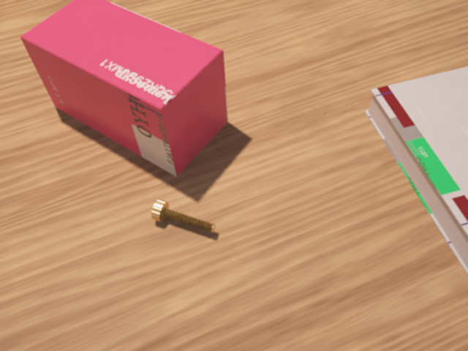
Compute the depth of the bolt at <165, 212> in camera coordinates. Answer in centimetres.
Answer:
30.7
Which is nearer in depth, the point at <380, 121> or the box at <131, 80>?
Answer:
box at <131, 80>
Which of the two, the point at <278, 107> or the point at <35, 48>, is further from the camera?
Answer:
point at <278, 107>
Distance between the point at <278, 107> and the bolt at <165, 212> please
Answer in centimetres.
Answer:
13.2
Which one is more in the foreground, the point at <378, 170> or the point at <169, 279>?
Answer:
point at <169, 279>
